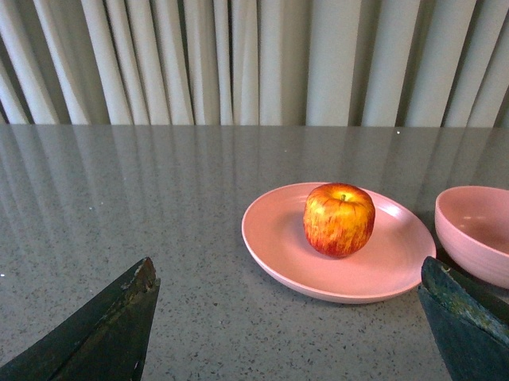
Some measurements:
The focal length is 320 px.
[INFO] the apple at pixel (339, 220) breadth: 2.6 inches
[INFO] 3D distance between the plate at pixel (278, 245) and the apple at pixel (339, 220): 3.1 inches
[INFO] the plate at pixel (278, 245) depth (from camera): 13.3 inches
[INFO] the apple at pixel (339, 220) camera depth: 11.4 inches
